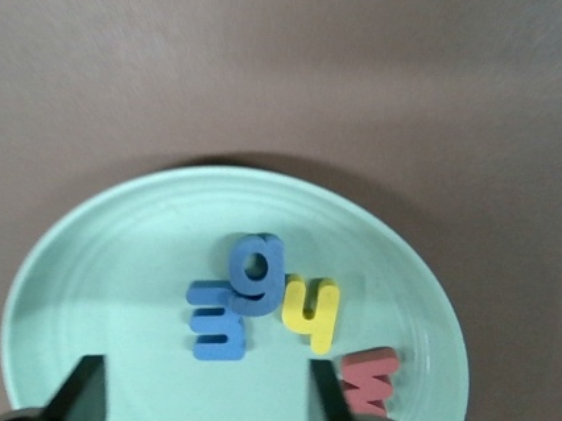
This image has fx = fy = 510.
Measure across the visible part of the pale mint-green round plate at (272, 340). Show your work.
Actual size ~ 19.2 cm
Edges: (1, 340), (462, 340)
Apparent size = 462 - 1 = 461 px
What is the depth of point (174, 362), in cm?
24.3
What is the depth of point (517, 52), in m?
0.19
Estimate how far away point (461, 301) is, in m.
0.22
